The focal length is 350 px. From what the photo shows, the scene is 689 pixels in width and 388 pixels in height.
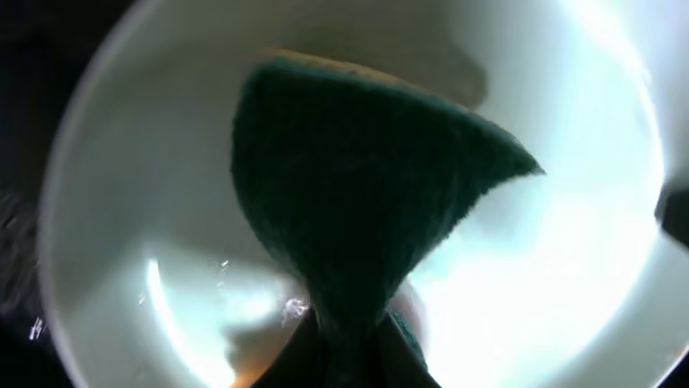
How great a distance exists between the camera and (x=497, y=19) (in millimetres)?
88

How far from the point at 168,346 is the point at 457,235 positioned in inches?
3.65

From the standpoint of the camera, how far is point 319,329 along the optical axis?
0.075 m

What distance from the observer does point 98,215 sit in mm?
89

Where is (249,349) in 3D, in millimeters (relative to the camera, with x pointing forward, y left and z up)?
(107, 30, -48)

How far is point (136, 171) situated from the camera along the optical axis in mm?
89

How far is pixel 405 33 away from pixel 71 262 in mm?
104

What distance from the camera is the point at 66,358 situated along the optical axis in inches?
3.81

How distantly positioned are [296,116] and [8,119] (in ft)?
0.219

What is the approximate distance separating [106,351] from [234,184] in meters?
0.061

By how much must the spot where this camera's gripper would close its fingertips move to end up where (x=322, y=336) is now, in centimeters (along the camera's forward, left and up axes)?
(-2.2, 0.4, 0.4)

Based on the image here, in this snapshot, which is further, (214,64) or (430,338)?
(430,338)

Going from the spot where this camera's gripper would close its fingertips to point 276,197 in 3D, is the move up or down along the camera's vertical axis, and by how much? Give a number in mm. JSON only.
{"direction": "up", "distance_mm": 33}

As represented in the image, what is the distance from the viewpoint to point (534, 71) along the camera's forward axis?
94 mm

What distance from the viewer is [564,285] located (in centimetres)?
11.7

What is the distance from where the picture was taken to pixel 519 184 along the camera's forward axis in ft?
0.342

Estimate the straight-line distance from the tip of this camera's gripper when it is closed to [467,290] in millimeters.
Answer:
44

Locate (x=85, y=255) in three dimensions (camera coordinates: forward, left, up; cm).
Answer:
(9.1, 6.9, -1.6)

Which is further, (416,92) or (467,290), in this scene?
(467,290)

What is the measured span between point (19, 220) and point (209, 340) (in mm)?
58

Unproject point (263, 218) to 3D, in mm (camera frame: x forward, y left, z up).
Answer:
(88, 21, -6)

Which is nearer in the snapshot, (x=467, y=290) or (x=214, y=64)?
(x=214, y=64)

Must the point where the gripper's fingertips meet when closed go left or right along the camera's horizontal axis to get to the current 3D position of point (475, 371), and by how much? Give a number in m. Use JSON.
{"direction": "right", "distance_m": 0.045}

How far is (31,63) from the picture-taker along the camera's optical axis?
7.7 centimetres

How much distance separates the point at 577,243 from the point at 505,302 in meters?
0.030
